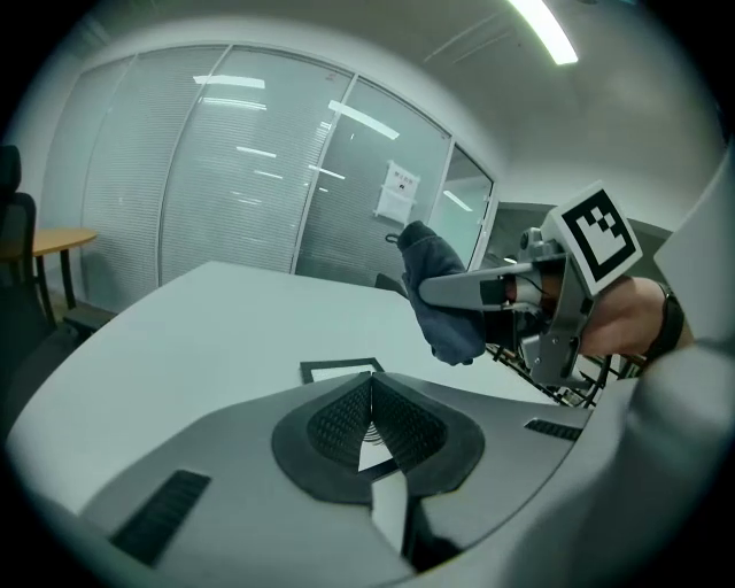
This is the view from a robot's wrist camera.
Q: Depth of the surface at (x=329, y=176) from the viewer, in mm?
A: About 1143 mm.
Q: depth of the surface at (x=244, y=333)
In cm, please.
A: It's 30.9 cm away.
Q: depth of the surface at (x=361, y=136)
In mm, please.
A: That's 1114 mm.
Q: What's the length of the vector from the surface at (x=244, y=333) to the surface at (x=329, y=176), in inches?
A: Estimated: 50.1 in.
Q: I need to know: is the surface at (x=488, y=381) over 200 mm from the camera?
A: yes
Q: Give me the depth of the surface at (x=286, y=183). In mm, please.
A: 1032 mm.
